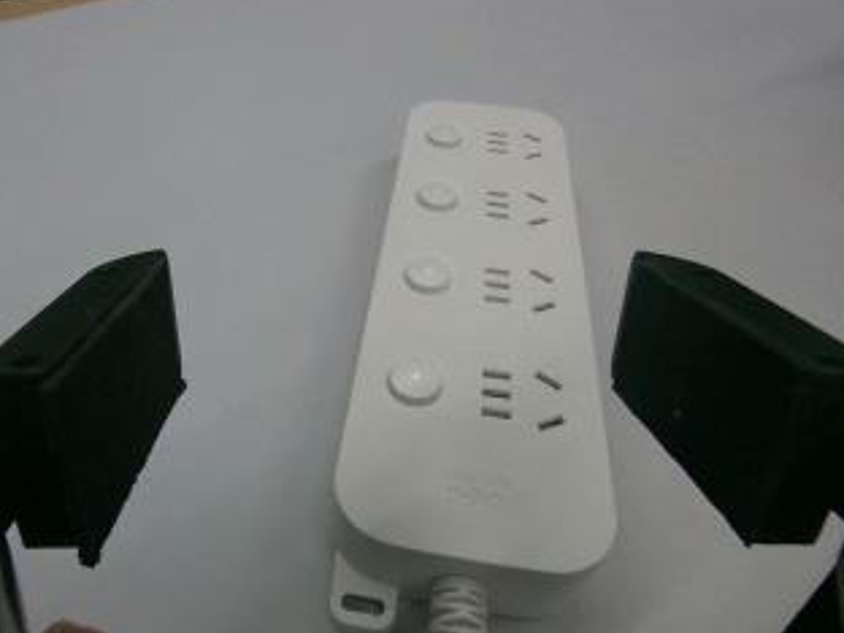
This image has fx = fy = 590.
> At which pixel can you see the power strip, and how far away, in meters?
x=474, y=353, 0.169 m
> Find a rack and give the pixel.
not in view
